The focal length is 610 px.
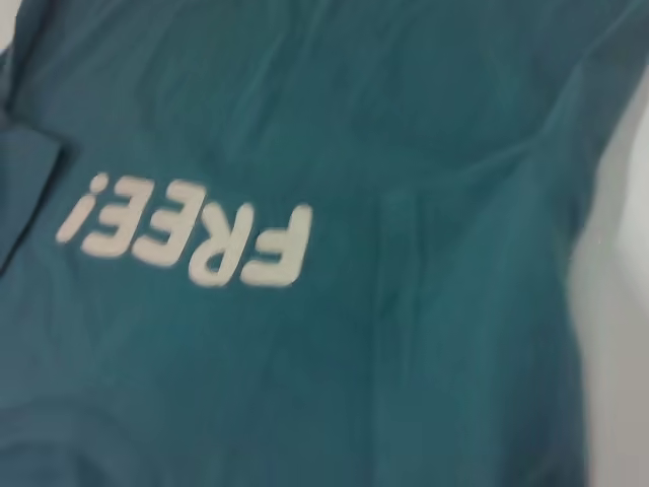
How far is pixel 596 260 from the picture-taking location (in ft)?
0.91

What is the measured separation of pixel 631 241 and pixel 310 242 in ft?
0.51

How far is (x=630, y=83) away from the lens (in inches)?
12.01

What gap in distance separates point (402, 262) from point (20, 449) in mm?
232

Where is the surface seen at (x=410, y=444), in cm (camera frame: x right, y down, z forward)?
(3.4, 8.6, 26.5)

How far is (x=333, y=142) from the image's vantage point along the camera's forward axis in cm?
35.5

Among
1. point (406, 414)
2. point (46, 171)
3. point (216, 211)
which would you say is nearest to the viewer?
point (406, 414)

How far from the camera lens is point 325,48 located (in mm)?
391

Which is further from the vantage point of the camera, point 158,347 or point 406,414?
point 158,347

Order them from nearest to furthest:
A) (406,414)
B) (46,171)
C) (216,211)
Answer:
(406,414), (216,211), (46,171)

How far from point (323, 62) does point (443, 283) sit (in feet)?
0.57

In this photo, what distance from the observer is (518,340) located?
0.865 feet

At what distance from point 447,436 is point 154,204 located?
0.750 ft

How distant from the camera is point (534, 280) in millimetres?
272

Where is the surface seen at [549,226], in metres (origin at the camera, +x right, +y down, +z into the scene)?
(0.100, -0.009, 0.283)

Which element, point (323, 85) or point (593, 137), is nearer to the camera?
point (593, 137)

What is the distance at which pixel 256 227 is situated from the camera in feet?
1.15

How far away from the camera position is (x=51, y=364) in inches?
14.10

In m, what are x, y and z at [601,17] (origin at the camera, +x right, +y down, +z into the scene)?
(0.144, -0.121, 0.330)

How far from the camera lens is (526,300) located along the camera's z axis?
26.9 centimetres

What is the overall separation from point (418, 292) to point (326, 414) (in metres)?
0.07

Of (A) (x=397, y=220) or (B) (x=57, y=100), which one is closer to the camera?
(A) (x=397, y=220)

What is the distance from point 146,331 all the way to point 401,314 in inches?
5.78
